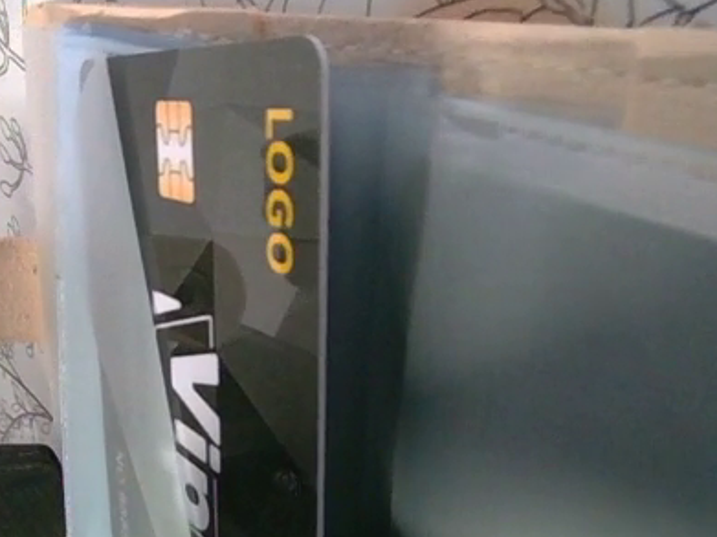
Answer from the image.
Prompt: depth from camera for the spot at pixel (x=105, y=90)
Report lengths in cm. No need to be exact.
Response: about 10 cm

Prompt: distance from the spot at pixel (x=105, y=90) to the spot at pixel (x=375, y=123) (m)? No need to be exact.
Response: about 0.04 m

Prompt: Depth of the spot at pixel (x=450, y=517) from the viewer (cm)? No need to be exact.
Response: about 8 cm

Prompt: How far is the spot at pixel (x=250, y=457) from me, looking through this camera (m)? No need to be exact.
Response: about 0.09 m

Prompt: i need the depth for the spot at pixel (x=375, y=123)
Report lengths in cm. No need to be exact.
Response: about 8 cm

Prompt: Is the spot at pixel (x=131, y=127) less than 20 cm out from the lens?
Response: yes

